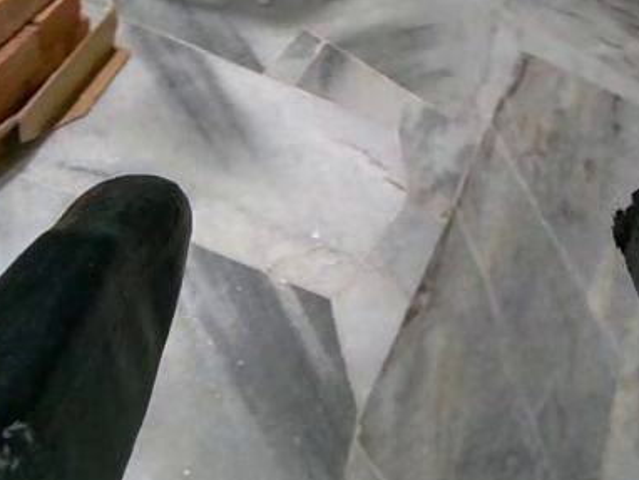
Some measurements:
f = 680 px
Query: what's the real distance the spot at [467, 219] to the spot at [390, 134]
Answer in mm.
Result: ~180 millimeters
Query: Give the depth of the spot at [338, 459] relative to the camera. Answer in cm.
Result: ~82.1 centimeters
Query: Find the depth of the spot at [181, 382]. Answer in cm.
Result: ~82.3 centimeters
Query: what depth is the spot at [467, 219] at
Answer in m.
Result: ~1.012 meters
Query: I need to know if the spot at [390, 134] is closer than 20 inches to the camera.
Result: No
